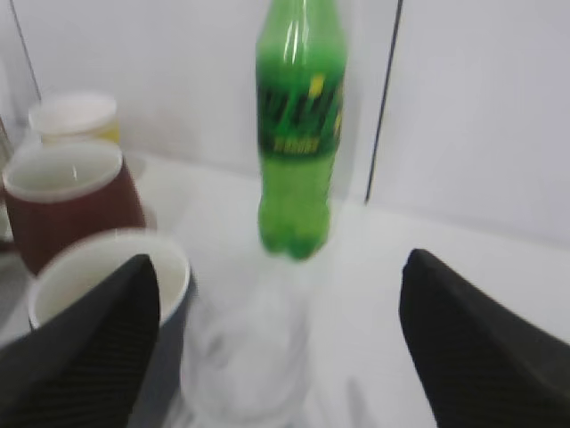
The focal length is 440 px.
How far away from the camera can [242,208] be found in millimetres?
399

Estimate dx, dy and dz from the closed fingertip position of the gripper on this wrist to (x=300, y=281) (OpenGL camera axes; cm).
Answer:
(1.1, -3.5, -19.7)

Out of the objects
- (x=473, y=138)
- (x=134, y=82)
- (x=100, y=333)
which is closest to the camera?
(x=100, y=333)

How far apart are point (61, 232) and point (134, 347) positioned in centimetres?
20.4

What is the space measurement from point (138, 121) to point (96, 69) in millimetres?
68

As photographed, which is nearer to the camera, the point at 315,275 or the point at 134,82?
the point at 315,275

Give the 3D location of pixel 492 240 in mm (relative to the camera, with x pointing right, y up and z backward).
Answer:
(160, -33, -343)

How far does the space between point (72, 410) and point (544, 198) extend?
368mm

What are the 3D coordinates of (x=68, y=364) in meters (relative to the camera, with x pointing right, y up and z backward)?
(-0.036, -0.028, -0.073)

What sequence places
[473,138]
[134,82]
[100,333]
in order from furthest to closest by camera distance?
1. [134,82]
2. [473,138]
3. [100,333]

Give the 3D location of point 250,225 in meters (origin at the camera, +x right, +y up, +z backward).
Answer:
(-0.032, -0.024, -0.378)

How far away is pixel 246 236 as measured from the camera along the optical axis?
365 millimetres

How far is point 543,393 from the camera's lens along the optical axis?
0.202ft

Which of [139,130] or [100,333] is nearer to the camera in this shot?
[100,333]

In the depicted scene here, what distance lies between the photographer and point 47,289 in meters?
0.224

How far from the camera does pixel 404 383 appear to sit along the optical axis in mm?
241

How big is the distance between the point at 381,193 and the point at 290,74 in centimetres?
17.5

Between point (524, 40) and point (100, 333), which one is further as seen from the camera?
point (524, 40)

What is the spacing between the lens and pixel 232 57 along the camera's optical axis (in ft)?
1.274

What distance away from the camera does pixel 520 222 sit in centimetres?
35.5

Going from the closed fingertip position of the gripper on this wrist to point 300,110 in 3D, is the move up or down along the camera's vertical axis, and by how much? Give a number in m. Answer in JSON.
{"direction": "up", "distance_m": 0.078}

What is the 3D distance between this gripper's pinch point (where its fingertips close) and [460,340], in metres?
0.049

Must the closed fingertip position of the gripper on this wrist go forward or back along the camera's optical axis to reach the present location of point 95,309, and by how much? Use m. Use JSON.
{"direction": "back", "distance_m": 0.032}

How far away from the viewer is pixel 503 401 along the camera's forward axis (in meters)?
0.072

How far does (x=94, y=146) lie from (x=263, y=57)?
5.99 inches

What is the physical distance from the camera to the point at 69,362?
74mm

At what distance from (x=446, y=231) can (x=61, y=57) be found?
434 mm
